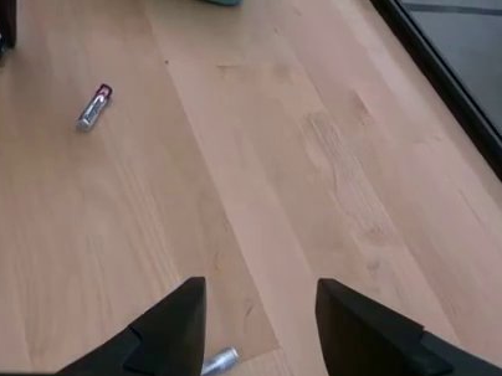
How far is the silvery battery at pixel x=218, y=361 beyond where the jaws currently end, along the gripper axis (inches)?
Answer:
approximately 3.9 inches
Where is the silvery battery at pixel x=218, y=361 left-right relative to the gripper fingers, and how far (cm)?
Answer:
1.6 centimetres left
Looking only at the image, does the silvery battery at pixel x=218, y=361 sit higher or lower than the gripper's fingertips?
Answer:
lower
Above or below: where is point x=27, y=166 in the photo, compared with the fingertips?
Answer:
above
